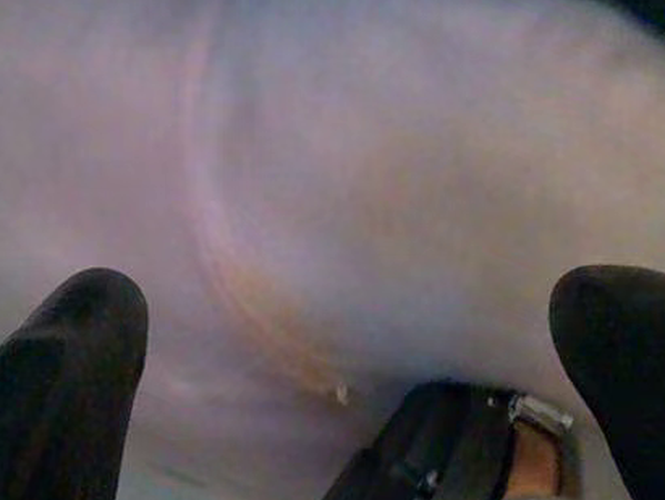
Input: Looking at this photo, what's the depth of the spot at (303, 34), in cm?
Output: 14 cm
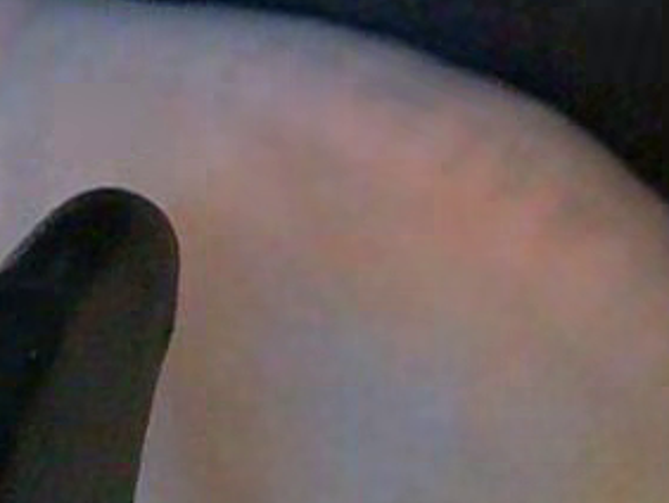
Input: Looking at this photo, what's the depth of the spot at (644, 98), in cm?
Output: 11 cm
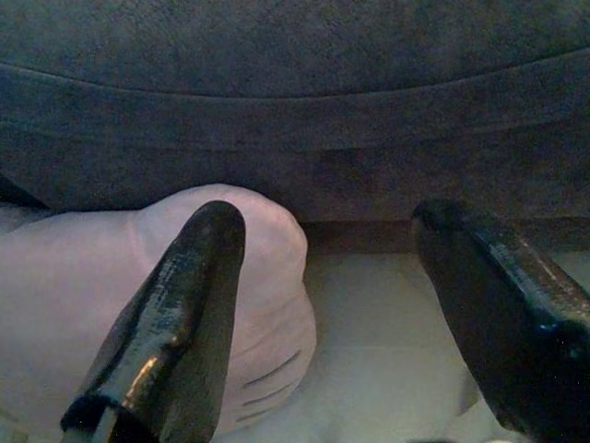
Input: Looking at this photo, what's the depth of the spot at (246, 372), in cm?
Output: 33 cm
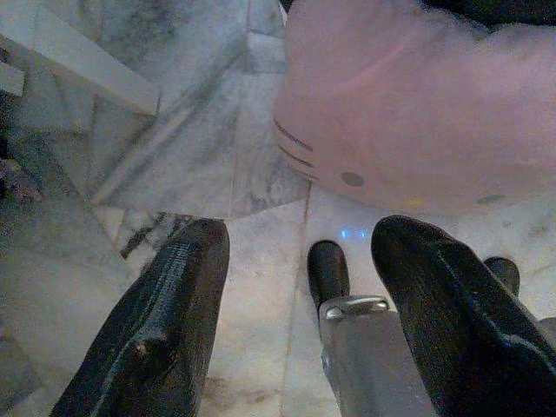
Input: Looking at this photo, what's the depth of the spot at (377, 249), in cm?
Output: 10 cm
